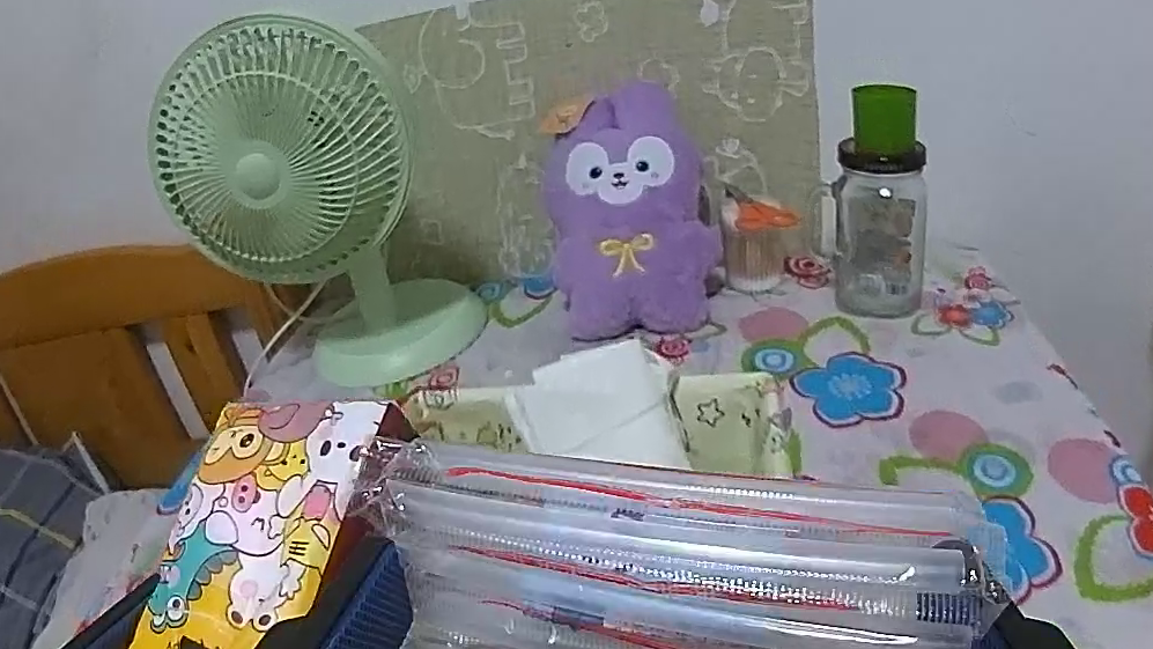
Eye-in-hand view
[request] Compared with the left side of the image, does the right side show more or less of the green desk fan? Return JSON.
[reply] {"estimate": "less"}
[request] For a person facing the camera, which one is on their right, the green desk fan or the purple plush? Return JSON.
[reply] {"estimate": "the green desk fan"}
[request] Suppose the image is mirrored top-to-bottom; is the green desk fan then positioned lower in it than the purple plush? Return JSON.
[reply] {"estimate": "yes"}
